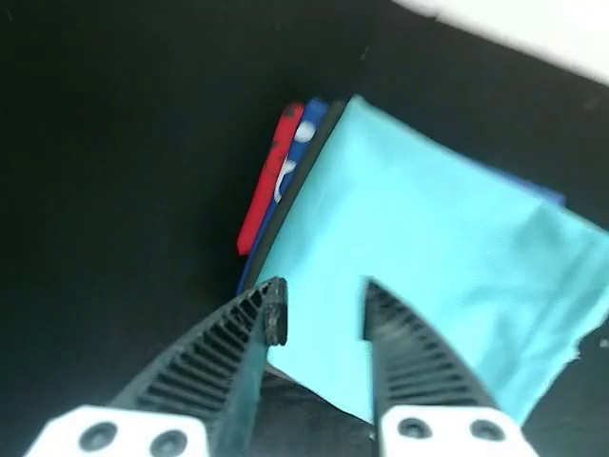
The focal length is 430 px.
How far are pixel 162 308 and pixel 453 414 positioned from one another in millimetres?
228

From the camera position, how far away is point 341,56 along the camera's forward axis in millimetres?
332

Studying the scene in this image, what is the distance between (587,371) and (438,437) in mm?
327

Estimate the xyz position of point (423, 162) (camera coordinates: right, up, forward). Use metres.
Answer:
(0.054, 0.034, 0.221)

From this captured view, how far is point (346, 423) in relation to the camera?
28.3 cm

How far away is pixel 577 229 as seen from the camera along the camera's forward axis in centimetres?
21.7

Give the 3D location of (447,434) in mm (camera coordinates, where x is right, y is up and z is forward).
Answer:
(23, -36, 76)

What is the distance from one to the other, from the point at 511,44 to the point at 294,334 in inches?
12.58

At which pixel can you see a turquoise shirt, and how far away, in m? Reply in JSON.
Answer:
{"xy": [428, 248], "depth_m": 0.220}

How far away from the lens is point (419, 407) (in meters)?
0.081

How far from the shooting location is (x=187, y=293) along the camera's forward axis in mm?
276

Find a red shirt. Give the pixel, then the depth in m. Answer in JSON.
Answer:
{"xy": [267, 182], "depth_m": 0.280}

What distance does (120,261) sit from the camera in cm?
27.0

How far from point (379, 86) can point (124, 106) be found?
185 millimetres

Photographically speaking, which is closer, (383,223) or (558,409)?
(383,223)

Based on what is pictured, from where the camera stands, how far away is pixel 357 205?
22.1cm

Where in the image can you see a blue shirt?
(300, 143)

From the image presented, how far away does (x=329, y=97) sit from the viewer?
12.72 inches
